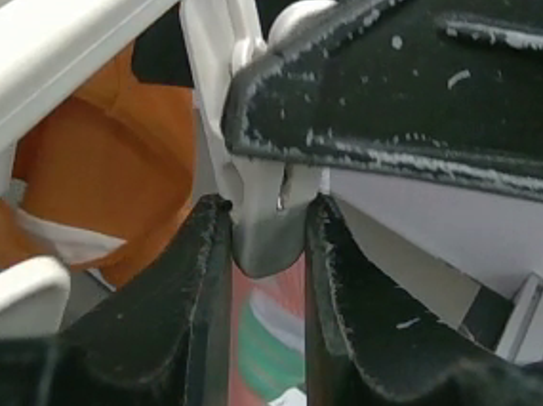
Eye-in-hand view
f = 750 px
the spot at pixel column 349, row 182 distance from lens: 33.2 in
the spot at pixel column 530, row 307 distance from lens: 31.2 in
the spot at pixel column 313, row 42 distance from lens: 4.1 in
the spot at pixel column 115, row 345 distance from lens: 3.1 in
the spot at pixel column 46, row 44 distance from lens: 3.3 in
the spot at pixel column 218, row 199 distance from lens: 5.6 in
